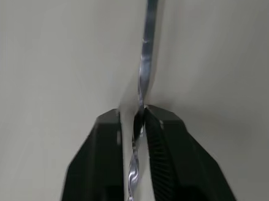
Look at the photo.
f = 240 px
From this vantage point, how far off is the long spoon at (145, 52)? 9.9 cm
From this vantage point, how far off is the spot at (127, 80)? 10.2 cm
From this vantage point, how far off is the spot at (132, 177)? 10.9 cm
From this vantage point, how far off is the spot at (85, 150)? 7.1 cm
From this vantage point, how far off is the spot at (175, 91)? 9.9 cm
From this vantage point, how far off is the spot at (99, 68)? 10.4 cm
